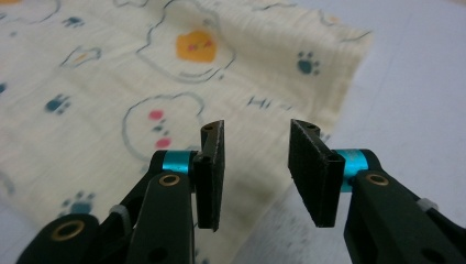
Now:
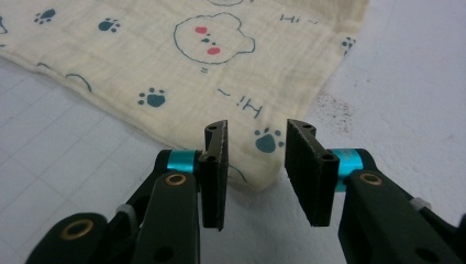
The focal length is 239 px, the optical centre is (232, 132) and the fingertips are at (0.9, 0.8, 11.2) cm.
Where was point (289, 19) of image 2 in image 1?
[259, 103]
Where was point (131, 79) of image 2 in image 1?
[59, 180]
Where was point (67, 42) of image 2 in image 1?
[5, 127]
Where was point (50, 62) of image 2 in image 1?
out of view
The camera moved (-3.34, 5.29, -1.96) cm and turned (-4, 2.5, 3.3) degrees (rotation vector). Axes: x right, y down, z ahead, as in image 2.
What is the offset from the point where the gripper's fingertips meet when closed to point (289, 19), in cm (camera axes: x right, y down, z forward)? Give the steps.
In image 1: (259, 103)
Lens distortion: small
Without the rotation = (259, 103) rotated by (4, -2.5, -3.3) degrees = (247, 85)
Parallax in y = 85 − 19 = 66 px
Pixels from centre = 85 − 132 = -47 px
Depth = (focal length × move down − pixels from centre × move ahead) ÷ parallax = (239 × 5.29 − (-47) × (-1.96)) ÷ 66 = (1264.31 − 92.12) ÷ 66 = 1172.19 ÷ 66 = 17.8 cm
Right of the camera = (x − centre x) × depth ÷ focal length = (289 − 232) × 17.8 ÷ 239 = 4.2 cm
Down from the camera = (y − centre y) × depth ÷ focal length = (19 − 132) × 17.8 ÷ 239 = -8.4 cm
From the fingertips = (right, down, depth) − fingertips = (4.2, -8.4, 17.8) − (0.9, 0.8, 11.2) = (3.3, -9.2, 6.6) cm
Is that point where the fingertips would close? no
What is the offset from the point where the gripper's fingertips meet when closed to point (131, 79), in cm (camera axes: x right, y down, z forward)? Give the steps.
In image 1: (59, 180)
Lens distortion: small
Without the rotation = (59, 180) rotated by (4, -2.5, -3.3) degrees = (48, 174)
Parallax in y = 174 − 79 = 95 px
Pixels from centre = 174 − 132 = 42 px
Depth = (focal length × move down − pixels from centre × move ahead) ÷ parallax = (239 × 5.29 − 42 × (-1.96)) ÷ 95 = (1264.31 − (-82.32)) ÷ 95 = 1346.63 ÷ 95 = 14.2 cm
Right of the camera = (x − centre x) × depth ÷ focal length = (131 − 232) × 14.2 ÷ 239 = -6.0 cm
Down from the camera = (y − centre y) × depth ÷ focal length = (79 − 132) × 14.2 ÷ 239 = -3.1 cm
From the fingertips = (right, down, depth) − fingertips = (-6.0, -3.1, 14.2) − (0.9, 0.8, 11.2) = (-6.9, -3.9, 3.0) cm
Is that point where the fingertips would close? no
